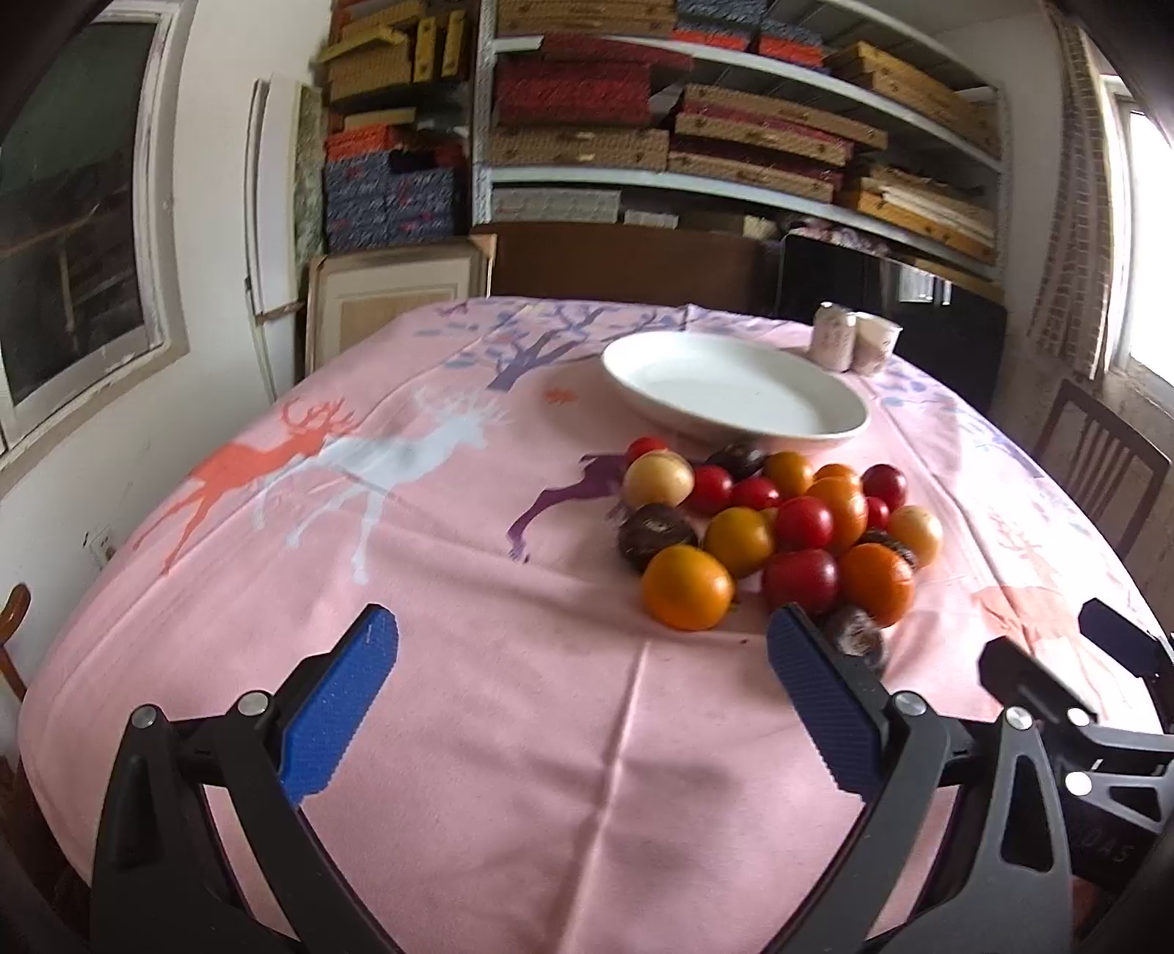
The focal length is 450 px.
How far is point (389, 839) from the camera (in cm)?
10.4
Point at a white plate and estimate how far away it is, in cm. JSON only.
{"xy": [703, 385], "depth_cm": 43.6}
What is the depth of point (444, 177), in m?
1.185
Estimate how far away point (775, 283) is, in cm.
120.1
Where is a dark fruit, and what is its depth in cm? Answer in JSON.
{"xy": [654, 528], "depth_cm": 22.8}
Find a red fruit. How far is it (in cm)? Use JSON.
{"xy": [805, 525], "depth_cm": 20.4}
